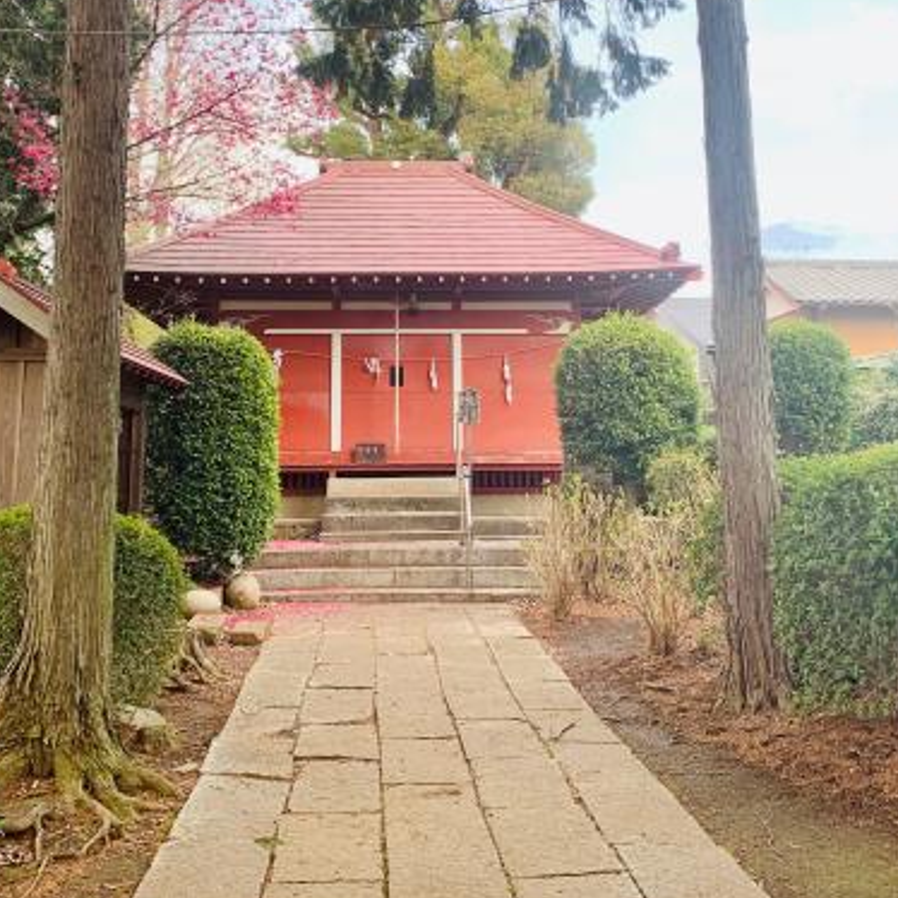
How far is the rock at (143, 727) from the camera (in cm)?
439.1
